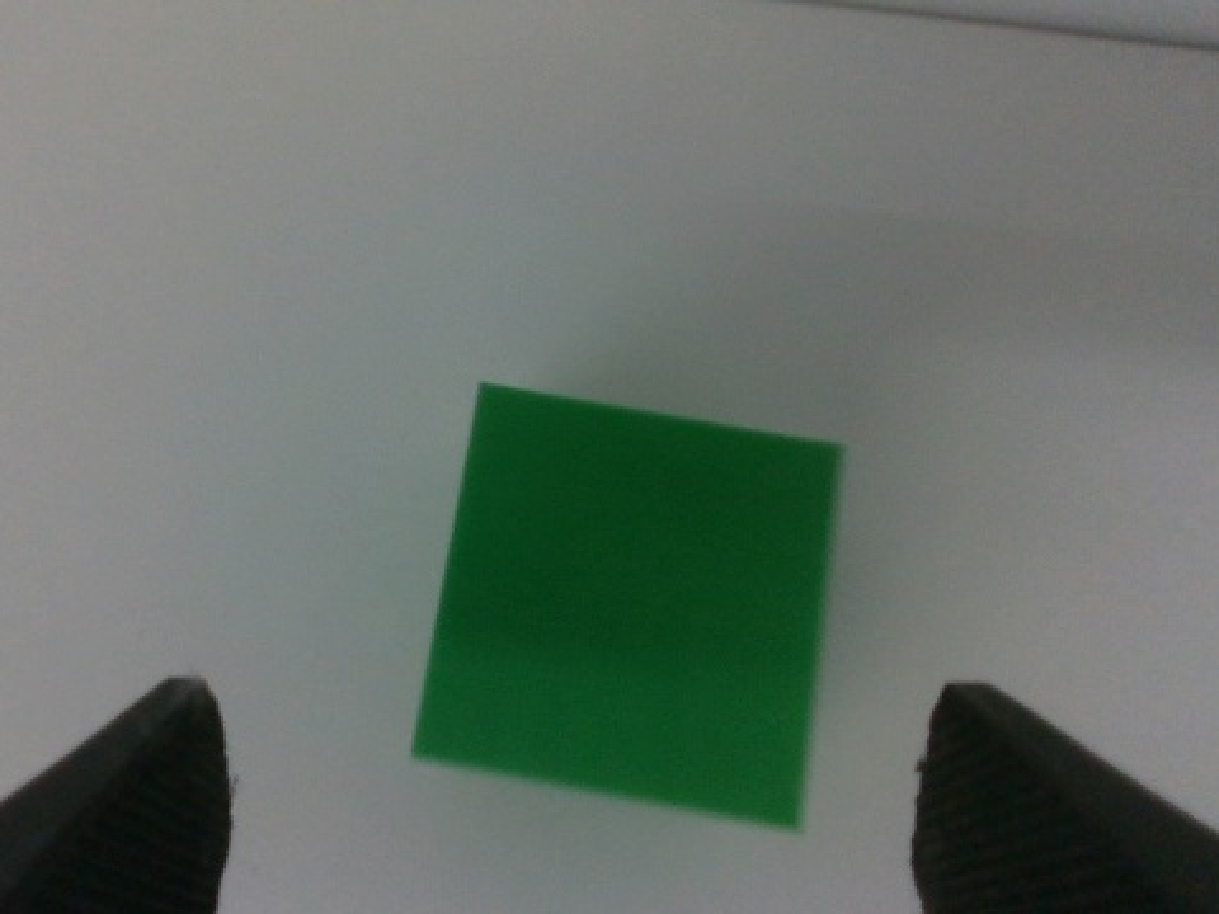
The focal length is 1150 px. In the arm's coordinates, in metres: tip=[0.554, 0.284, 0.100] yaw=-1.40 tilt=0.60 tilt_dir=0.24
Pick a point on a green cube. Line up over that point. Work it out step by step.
Green cube: pixel (620, 674)
Spot straight below the gripper: (573, 757)
Gap right in the image: about 0.007 m
Gap up in the image: about 0.010 m
Image right, in the arm's axes = (cos(yaw), sin(yaw)) = (cos(-1.40), sin(-1.40)) = (0.170, -0.985)
Image up, in the arm's axes = (-sin(yaw), cos(yaw)) = (0.985, 0.170)
Move = gap right * image right + gap up * image up = 0.007 * (0.170, -0.985) + 0.010 * (0.985, 0.170) = (0.011, -0.005) m
New position = tip + move = (0.554, 0.284) + (0.011, -0.005) = (0.565, 0.279) m
Length of the move = sqrt(0.011^2 + (-0.005)^2) = 0.012 m
Already lined up (within 0.02 m)? 0.012 < 0.02, so yes
